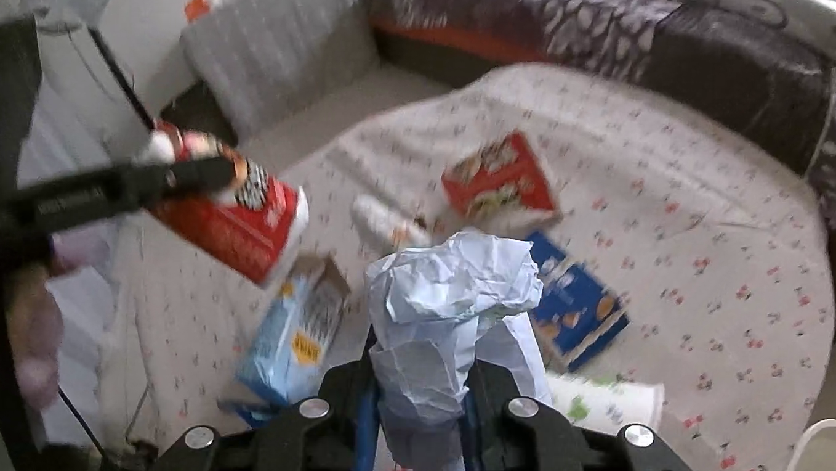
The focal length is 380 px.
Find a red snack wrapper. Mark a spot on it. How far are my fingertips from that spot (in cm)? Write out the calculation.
Where the fingertips would meet: at (421, 349), depth ≈ 12.9 cm
Red snack wrapper: at (503, 176), depth ≈ 30.5 cm
Forward = object depth - fingertip depth = 30.5 - 12.9 = 17.6 cm
Right of the fingertips ≈ 6.9 cm
Down from the fingertips ≈ -9.3 cm
Total distance = sqrt(forward^2 + right^2 + down^2) = sqrt(17.6^2 + 6.9^2 + (-9.3)^2) = 21.1 cm
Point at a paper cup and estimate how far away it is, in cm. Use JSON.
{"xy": [615, 401], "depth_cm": 16.4}
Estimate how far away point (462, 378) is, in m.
0.09
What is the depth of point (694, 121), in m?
0.35
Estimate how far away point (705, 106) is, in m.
0.37
